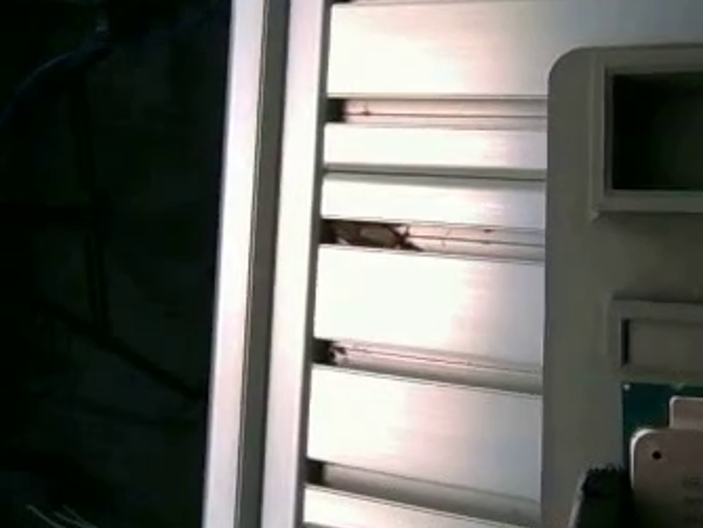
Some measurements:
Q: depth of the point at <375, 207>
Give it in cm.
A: I'd estimate 26 centimetres.
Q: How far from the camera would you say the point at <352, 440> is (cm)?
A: Maybe 26 centimetres.
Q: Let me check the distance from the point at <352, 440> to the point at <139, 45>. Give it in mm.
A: They're about 1018 millimetres apart.
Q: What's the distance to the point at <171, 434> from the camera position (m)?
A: Around 1.20 metres.
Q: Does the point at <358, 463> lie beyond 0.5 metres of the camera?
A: Nope
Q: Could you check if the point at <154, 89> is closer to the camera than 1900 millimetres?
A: Yep
